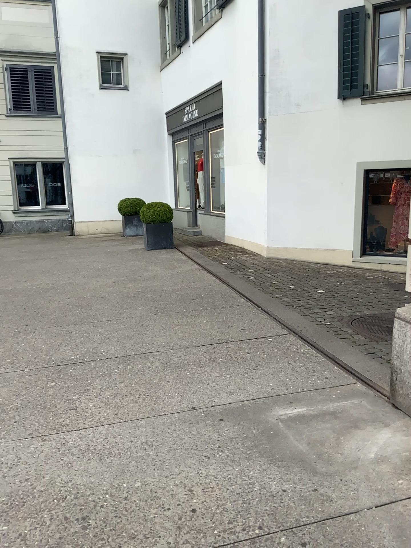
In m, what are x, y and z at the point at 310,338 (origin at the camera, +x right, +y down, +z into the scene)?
(0.94, 0.62, 4.04)

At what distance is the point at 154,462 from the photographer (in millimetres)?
2389

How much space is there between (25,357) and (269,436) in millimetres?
2381

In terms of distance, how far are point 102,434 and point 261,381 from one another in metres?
1.19

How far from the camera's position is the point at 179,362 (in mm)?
3719

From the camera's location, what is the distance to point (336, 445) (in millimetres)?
2447

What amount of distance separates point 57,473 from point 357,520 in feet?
4.78

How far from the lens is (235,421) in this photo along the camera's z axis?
9.06ft

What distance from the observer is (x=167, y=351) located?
3963mm

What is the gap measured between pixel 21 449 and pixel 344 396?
201 cm

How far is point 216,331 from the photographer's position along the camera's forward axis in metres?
4.40

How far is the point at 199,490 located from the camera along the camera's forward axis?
7.05 feet

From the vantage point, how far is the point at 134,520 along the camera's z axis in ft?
6.52

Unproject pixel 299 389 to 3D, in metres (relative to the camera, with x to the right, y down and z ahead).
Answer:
(0.65, 0.83, 3.12)

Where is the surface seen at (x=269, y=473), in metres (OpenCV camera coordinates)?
(0.32, 1.01, 2.25)

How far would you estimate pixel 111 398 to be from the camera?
3.14 metres
